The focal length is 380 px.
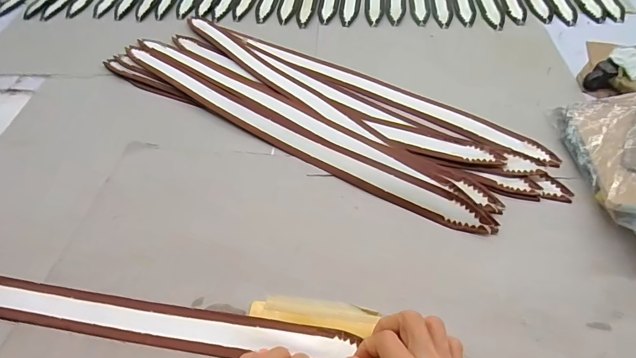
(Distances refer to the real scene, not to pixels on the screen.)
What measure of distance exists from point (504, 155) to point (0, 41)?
2.738 ft

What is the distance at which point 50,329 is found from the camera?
1.091ft

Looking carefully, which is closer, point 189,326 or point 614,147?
point 189,326

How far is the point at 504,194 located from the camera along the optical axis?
0.414m

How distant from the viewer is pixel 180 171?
459mm

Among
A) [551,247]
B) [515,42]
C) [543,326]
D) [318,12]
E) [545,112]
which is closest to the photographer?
[543,326]

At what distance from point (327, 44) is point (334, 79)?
3.93 inches

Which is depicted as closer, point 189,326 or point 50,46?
point 189,326

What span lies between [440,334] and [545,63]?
0.467m

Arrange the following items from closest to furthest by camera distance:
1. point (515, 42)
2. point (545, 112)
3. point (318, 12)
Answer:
point (545, 112)
point (515, 42)
point (318, 12)

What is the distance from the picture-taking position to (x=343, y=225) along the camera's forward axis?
41.2cm

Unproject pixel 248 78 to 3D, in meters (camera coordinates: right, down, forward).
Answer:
(-0.103, -0.148, 0.554)

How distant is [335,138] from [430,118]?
0.132 meters

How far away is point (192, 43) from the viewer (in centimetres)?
62.4

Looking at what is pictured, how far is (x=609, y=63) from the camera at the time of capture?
52.0 centimetres

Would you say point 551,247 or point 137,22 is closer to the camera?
point 551,247

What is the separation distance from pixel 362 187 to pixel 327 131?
9.2cm

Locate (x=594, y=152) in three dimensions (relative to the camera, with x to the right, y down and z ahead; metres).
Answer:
(0.310, -0.030, 0.423)

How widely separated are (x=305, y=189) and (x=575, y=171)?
1.010 ft

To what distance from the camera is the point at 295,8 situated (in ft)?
2.241

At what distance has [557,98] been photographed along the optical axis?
0.516 meters

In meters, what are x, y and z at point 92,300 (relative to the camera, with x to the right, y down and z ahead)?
(-0.212, 0.114, 0.354)

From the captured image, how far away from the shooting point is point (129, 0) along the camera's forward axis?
72.2 centimetres
